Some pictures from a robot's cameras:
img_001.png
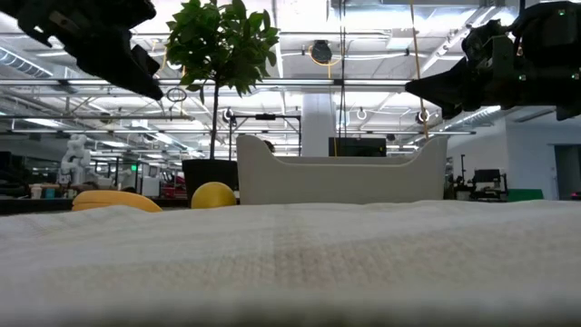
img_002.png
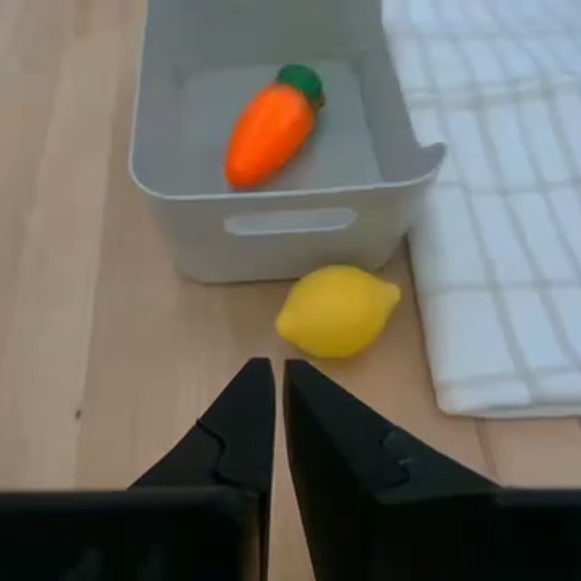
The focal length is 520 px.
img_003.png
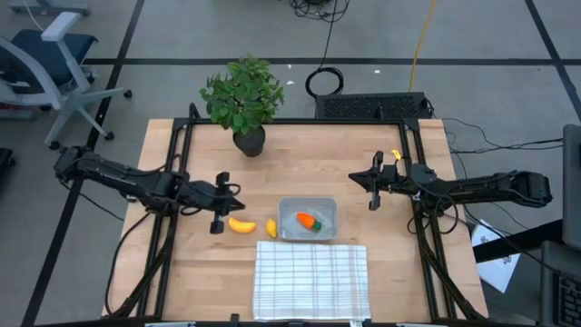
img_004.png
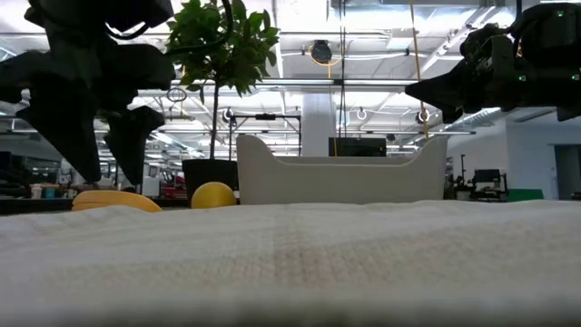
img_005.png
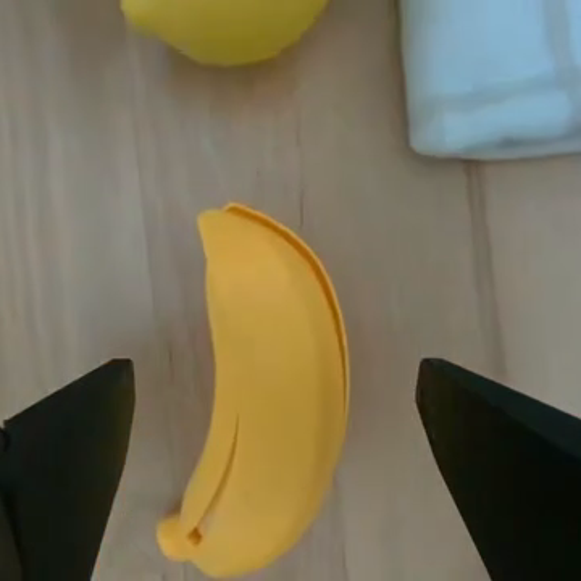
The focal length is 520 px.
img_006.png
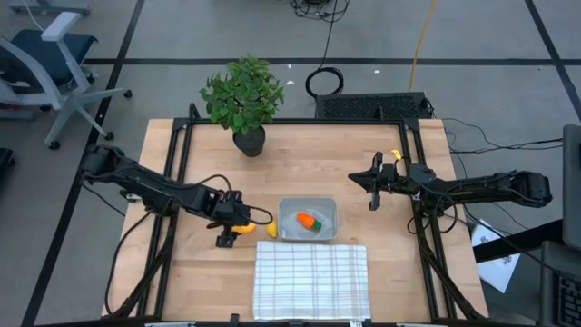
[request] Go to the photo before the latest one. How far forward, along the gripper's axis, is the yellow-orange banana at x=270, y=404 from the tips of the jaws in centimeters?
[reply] 0.8 centimeters
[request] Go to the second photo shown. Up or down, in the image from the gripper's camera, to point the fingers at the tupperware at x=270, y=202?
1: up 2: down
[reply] 1
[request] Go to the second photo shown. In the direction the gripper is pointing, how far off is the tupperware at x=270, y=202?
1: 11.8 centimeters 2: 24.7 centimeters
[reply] 1
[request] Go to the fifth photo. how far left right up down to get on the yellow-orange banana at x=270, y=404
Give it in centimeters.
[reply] 0.2 centimeters to the left; 0.9 centimeters down
